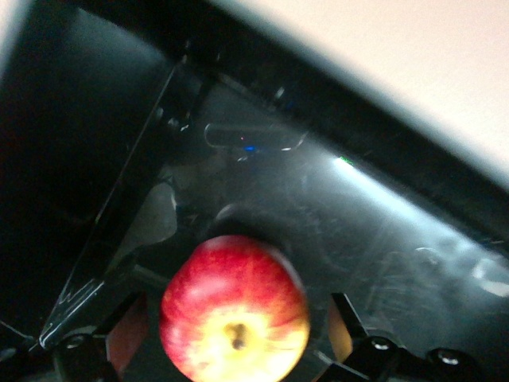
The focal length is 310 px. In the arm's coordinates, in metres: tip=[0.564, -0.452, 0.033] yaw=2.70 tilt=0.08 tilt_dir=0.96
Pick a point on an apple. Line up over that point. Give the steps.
Apple: at (235, 318)
Where the gripper would land: (237, 310)
Offset right in the image ≈ 0.002 m
Offset up in the image ≈ 0.015 m (measured parallel to the ground, though from here the point appears below the landing spot)
Image right, in the arm's axes = (cos(yaw), sin(yaw)) = (cos(2.70), sin(2.70)) = (-0.904, 0.427)
Image up, in the arm's axes = (-sin(yaw), cos(yaw)) = (-0.427, -0.904)
Move = offset right · image right + offset up · image up = 0.002 · (-0.904, 0.427) + 0.015 · (-0.427, -0.904) = (-0.008, -0.013) m
New position = tip + move = (0.564, -0.452) + (-0.008, -0.013) = (0.556, -0.465) m
Distance to move = √((-0.008)² + (-0.013)²) = 0.015 m
Already lined up (within 0.02 m)? 0.015 < 0.02, so yes
